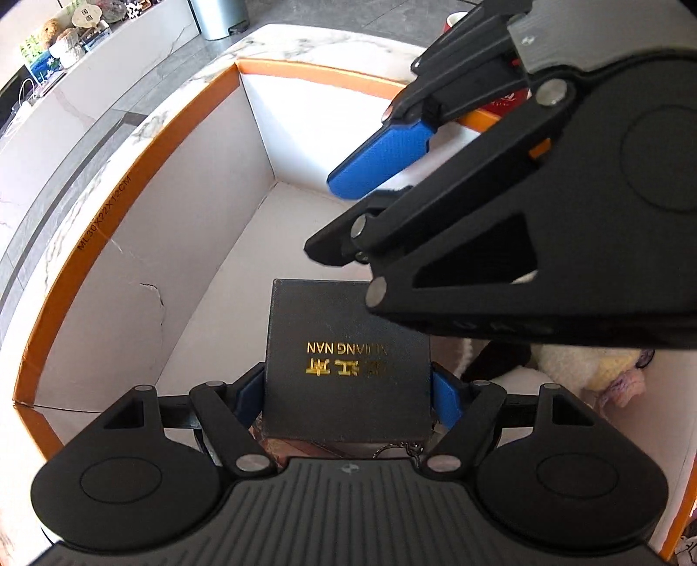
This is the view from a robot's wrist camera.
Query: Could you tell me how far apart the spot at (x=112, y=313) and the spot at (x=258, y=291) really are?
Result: Between the spot at (x=112, y=313) and the spot at (x=258, y=291), the distance is 9.5 centimetres.
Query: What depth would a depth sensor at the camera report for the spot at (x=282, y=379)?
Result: Measured from the camera, the spot at (x=282, y=379) is 12.0 centimetres away.
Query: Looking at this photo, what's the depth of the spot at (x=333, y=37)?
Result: The spot at (x=333, y=37) has a depth from the camera of 32.7 centimetres.
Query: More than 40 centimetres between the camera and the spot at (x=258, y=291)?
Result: No.
